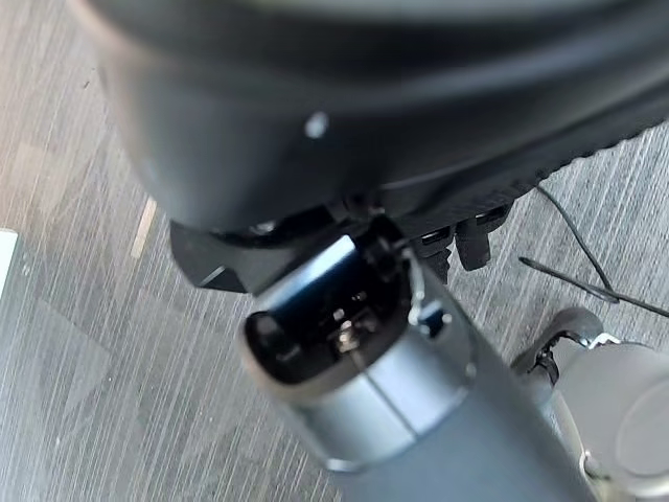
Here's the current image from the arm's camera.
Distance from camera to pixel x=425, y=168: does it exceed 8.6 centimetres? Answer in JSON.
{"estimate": false}
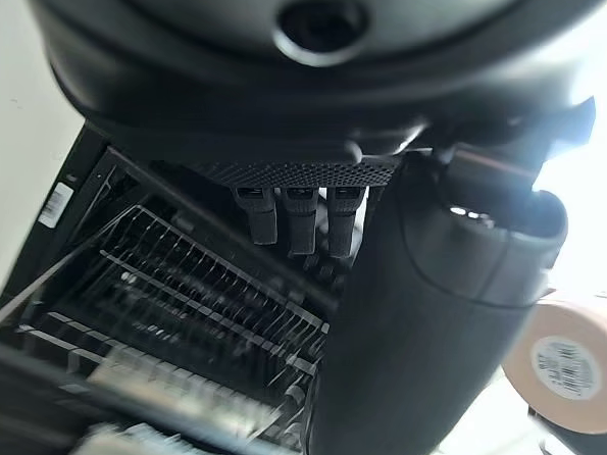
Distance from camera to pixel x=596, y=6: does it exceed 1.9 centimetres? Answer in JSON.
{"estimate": true}
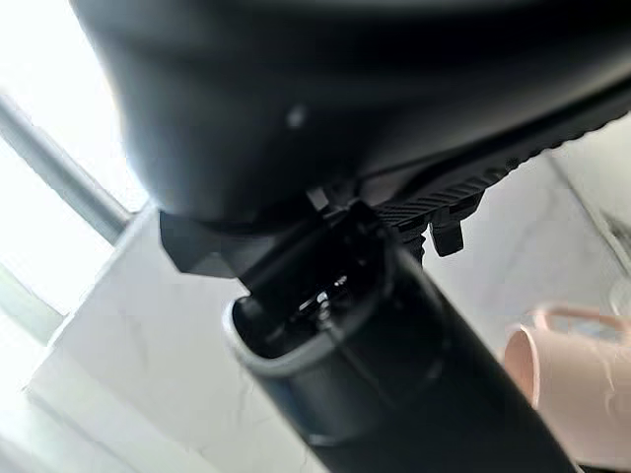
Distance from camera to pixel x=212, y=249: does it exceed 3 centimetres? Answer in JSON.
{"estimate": true}
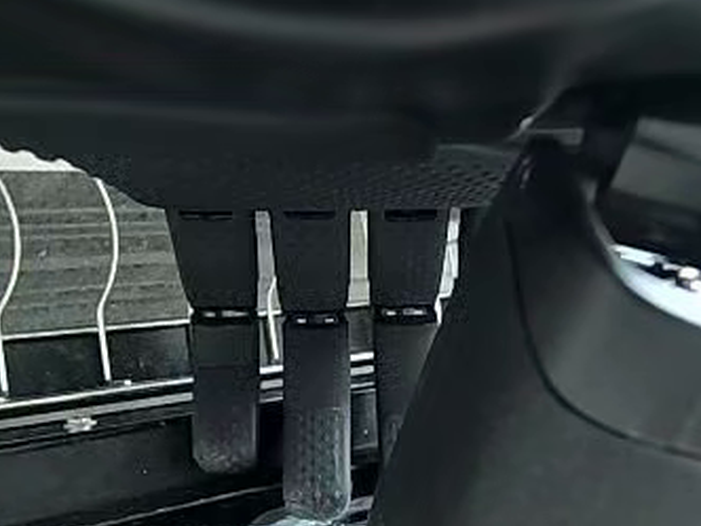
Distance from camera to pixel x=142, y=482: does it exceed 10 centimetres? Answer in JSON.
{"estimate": true}
